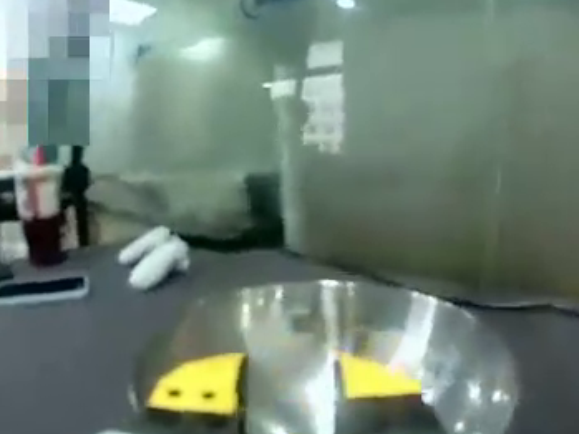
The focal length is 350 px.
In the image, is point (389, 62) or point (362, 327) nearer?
point (362, 327)

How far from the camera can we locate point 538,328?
0.30 meters

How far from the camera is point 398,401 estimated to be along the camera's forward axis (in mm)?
78

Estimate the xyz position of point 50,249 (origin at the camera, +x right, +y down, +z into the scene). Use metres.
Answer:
(-0.439, 0.066, 0.534)

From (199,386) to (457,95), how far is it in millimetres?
509

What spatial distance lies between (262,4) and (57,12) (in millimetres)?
481

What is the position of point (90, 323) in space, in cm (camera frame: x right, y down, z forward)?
(-23.4, 12.9, 35.1)

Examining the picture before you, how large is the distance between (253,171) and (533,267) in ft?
1.88

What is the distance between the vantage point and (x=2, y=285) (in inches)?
15.45

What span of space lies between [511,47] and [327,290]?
1.407 feet

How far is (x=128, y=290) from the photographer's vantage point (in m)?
0.46

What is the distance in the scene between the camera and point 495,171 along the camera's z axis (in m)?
0.44

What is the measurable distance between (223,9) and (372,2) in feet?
1.30

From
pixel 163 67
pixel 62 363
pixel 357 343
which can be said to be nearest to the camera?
pixel 357 343

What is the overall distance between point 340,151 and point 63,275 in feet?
1.71

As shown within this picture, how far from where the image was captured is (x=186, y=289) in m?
0.48

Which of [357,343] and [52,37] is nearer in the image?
[357,343]

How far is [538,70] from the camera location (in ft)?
1.19

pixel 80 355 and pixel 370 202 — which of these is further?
pixel 370 202

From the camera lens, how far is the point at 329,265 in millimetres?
575

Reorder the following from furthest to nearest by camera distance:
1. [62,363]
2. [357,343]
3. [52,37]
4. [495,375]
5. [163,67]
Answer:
[163,67], [52,37], [62,363], [357,343], [495,375]

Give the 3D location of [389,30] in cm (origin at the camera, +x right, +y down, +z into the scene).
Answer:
(16.4, -30.5, 49.8)

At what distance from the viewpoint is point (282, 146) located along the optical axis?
688mm
